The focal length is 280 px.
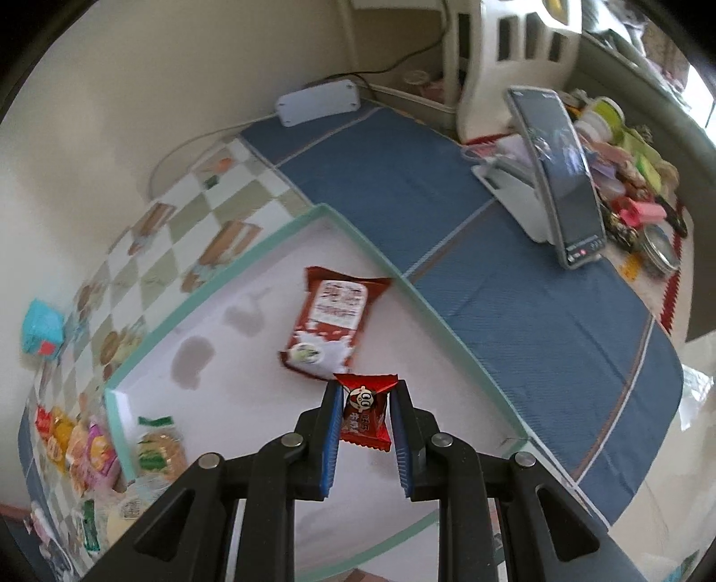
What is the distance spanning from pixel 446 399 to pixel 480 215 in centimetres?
16.7

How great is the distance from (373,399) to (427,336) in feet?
0.299

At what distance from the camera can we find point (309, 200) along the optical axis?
0.851ft

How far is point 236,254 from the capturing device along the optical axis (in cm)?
24.6

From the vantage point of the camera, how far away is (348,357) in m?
0.171

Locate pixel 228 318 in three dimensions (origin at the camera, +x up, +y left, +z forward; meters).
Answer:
(-0.003, 0.117, 0.219)

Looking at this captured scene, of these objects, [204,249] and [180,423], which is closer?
[180,423]

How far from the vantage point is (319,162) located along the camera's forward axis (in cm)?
28.3

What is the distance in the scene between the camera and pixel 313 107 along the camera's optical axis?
0.317 m

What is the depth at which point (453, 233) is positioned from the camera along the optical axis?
0.223 meters

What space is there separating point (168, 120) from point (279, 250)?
0.328 meters

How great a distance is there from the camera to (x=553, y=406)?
15.9cm

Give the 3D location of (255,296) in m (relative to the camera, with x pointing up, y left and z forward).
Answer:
(0.017, 0.092, 0.223)

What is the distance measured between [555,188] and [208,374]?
0.325 m

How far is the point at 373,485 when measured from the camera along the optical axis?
158mm

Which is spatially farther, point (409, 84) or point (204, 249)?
point (409, 84)

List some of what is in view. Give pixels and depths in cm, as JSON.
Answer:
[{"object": "stand", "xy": [516, 203], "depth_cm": 22.6}]

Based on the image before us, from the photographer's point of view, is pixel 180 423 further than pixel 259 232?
No
